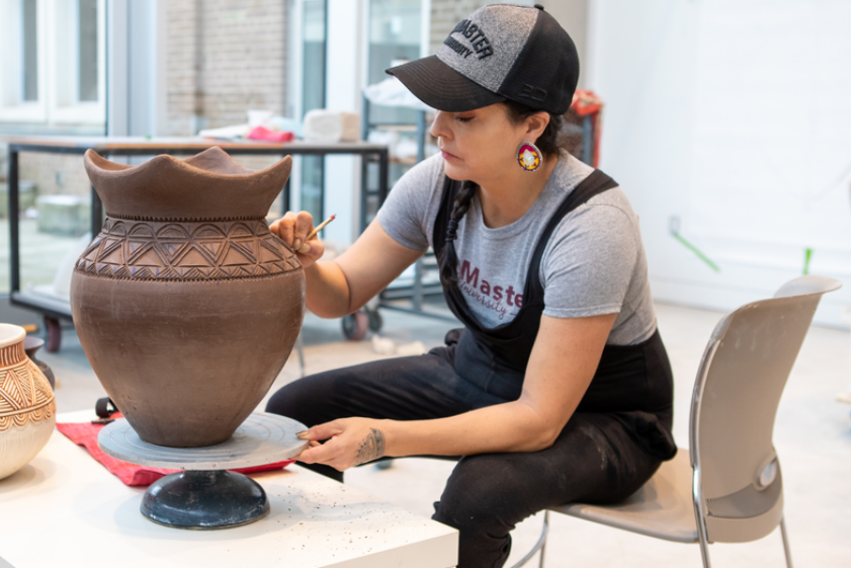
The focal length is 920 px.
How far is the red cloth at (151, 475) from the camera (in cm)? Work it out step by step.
Edge pixels: (56, 422), (284, 467)
Real size: about 31.3 cm
Apparent size = sqrt((284 - 56)^2 + (467 - 422)^2) = 232 px
Distance from the camera = focal length * real size / apparent size = 920 * 31.3 / 232 = 124.1 cm
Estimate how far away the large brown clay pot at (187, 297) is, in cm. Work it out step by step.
Edge pixels: (207, 149), (207, 446)
Real size: about 32.2 cm
Apparent size = 446 - 149 = 297 px
Distance from the camera = focal length * real size / apparent size = 920 * 32.2 / 297 = 99.7 cm
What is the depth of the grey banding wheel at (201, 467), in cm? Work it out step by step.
Edge pixels: (102, 449), (308, 441)
Real size: about 23.7 cm
Apparent size = sqrt((308 - 102)^2 + (449 - 441)^2) = 206 px
Distance from the camera = focal length * real size / apparent size = 920 * 23.7 / 206 = 105.8 cm
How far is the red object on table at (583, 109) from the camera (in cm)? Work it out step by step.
Edge pixels: (595, 94), (591, 164)
Real size: about 30.1 cm
Apparent size = sqrt((595 - 591)^2 + (164 - 94)^2) = 70 px
Distance from the camera = focal length * real size / apparent size = 920 * 30.1 / 70 = 395.6 cm
